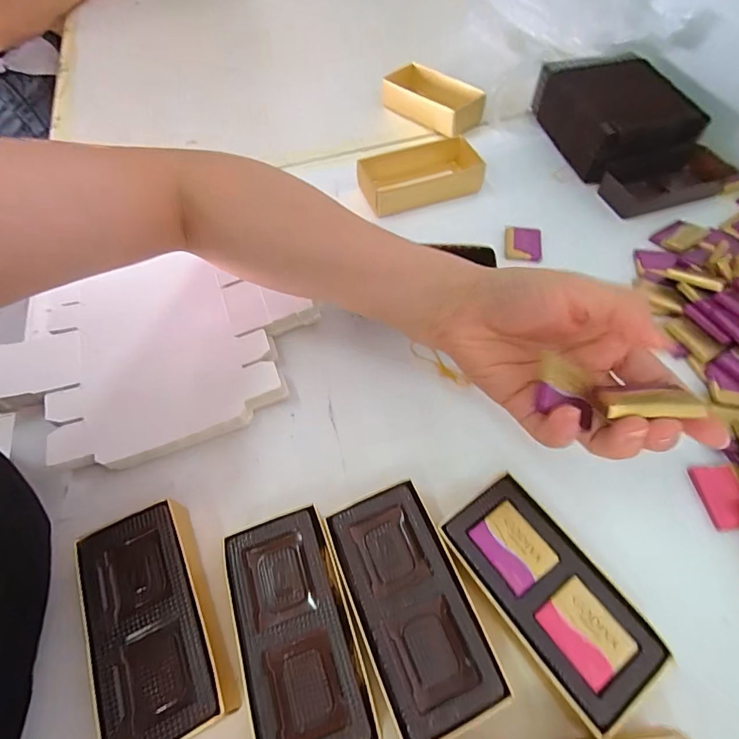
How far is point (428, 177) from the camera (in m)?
0.422
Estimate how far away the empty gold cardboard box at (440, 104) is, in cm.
51.5
